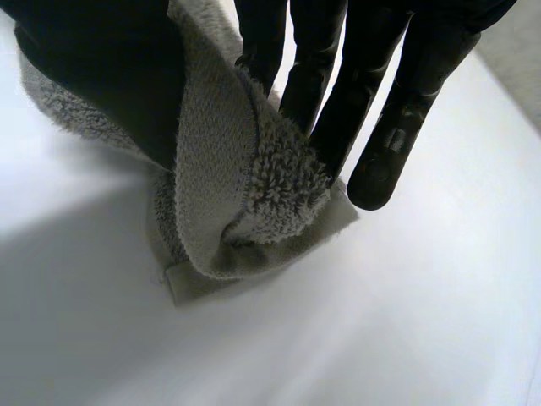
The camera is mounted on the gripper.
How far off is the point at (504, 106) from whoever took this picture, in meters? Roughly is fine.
It's about 0.54m away.

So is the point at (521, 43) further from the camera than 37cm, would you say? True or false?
True.

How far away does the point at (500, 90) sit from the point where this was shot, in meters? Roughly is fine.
0.55m.

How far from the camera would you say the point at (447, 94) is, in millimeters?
The point at (447, 94) sits about 478mm away.

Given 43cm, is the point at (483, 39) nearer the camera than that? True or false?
False.

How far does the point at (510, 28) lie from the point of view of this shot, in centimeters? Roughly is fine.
The point at (510, 28) sits about 53cm away.

